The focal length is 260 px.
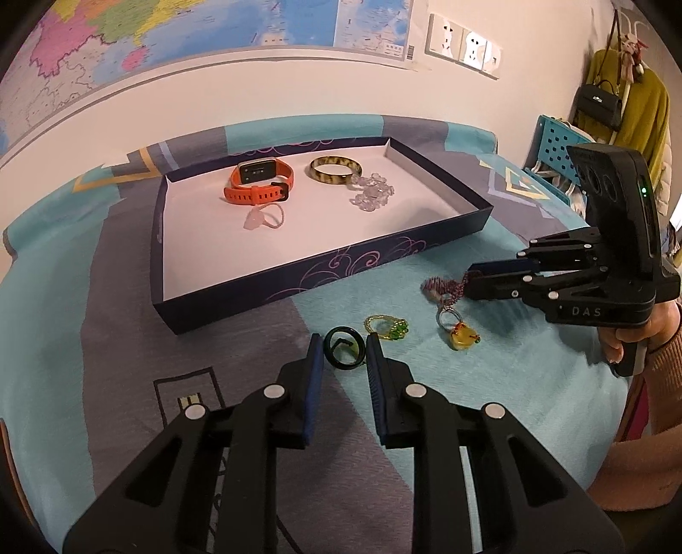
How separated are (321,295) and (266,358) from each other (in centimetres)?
5.7

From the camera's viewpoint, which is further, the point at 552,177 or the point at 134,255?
the point at 552,177

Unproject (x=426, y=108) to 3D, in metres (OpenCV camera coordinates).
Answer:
(0.163, -0.325, 0.416)

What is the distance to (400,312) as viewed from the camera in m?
0.17

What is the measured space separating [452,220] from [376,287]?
8.8 centimetres

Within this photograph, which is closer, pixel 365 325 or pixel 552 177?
pixel 365 325

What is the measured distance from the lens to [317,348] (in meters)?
0.11

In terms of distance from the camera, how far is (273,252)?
195mm

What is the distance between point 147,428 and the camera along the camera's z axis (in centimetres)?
9.5

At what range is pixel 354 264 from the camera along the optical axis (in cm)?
18.0

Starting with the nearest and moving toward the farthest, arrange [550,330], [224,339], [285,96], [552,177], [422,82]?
[224,339] < [550,330] < [285,96] < [422,82] < [552,177]

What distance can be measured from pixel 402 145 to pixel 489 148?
0.39 m

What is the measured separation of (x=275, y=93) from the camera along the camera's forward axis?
11.66 inches

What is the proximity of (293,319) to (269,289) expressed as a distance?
2.4cm

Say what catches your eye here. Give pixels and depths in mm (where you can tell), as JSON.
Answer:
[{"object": "yellow charm ring", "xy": [462, 336]}, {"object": "dark blue tray", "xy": [383, 252], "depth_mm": 187}, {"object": "brown bangle", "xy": [336, 170]}, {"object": "green beaded ring", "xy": [385, 328]}, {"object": "green stone", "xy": [344, 347], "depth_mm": 150}, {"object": "orange watch", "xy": [260, 181]}]

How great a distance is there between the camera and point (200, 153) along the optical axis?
0.936ft

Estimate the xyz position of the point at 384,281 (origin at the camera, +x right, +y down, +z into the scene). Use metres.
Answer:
(0.030, 0.005, 0.189)

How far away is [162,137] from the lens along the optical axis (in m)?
0.26
